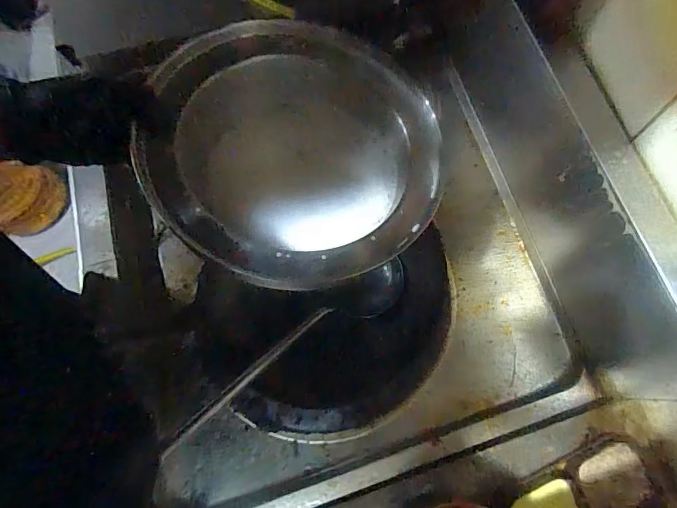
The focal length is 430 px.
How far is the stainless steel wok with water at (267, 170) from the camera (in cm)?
48.2
